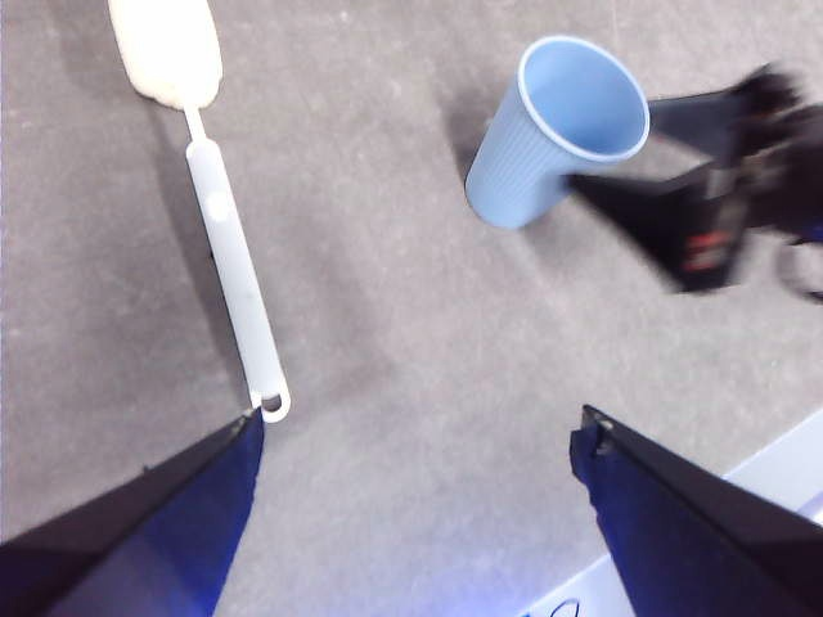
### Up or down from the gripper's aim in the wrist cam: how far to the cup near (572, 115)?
up by 0.056 m

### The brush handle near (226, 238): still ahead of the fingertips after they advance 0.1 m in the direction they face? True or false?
true

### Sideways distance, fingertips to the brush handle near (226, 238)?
left by 0.110 m

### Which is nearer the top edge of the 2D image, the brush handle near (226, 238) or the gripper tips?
the brush handle near (226, 238)

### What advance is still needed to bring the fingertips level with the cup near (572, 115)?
0.292 m

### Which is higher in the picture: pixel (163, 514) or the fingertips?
the fingertips

